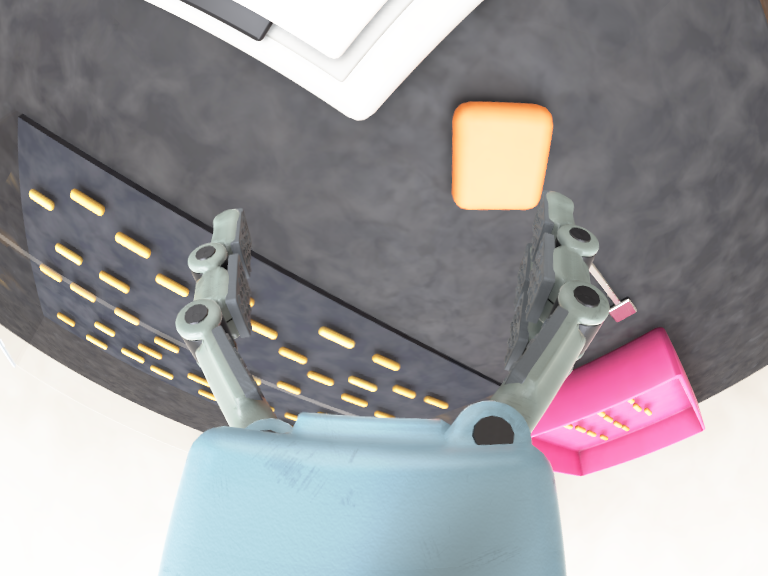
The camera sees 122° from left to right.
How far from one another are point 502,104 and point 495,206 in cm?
8.6

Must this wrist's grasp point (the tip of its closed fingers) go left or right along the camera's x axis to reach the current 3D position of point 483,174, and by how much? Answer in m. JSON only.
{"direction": "right", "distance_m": 0.075}

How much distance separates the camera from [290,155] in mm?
286

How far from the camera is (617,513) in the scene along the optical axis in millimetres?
1208

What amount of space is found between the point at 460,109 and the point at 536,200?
10.0 cm

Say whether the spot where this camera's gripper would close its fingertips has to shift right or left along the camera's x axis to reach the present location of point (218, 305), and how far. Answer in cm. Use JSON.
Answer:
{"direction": "left", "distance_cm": 5.1}

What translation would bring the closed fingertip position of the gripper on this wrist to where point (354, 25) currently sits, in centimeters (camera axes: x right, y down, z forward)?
(-1.9, -13.1, 2.9)

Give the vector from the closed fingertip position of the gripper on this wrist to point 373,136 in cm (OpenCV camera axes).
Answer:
(-1.0, -9.7, 12.7)

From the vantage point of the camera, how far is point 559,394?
528 millimetres

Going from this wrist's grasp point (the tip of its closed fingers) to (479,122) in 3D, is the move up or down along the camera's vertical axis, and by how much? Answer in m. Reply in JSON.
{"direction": "up", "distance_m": 0.092}

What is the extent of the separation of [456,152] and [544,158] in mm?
69

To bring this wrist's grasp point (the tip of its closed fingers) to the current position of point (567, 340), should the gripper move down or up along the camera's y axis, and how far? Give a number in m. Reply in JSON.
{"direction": "down", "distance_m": 0.037}

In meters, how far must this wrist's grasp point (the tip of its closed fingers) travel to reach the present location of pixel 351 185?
0.18

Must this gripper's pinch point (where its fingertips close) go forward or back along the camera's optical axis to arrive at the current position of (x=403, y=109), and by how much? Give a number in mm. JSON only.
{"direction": "forward", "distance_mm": 108}

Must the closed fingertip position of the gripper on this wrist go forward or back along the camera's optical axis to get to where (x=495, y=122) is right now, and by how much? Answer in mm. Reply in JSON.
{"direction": "forward", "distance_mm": 83}

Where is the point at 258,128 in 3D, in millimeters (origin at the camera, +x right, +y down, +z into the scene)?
(-104, -133, 266)

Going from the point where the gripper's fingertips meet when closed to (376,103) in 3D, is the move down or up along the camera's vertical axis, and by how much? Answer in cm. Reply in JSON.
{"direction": "up", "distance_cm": 10.3}

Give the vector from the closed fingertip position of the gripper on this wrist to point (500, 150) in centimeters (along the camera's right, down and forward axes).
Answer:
(8.4, -7.7, 9.9)

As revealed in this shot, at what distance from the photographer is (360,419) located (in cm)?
6.3

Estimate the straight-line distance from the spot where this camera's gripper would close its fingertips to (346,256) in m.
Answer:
0.23
